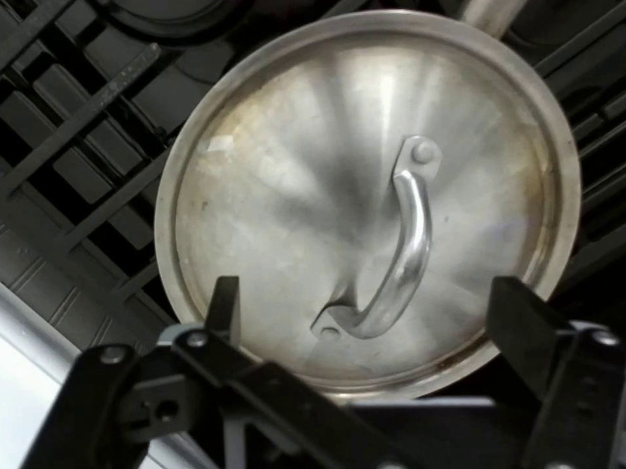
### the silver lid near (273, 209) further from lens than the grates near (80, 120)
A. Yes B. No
B.

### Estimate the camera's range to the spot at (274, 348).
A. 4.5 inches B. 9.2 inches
B.

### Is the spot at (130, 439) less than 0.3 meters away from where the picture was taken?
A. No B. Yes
B.

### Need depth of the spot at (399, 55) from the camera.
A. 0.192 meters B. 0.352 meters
A.

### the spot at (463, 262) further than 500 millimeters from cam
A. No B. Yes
A.

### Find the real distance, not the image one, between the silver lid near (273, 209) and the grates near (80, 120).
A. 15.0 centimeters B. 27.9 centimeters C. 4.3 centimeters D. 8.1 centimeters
A.

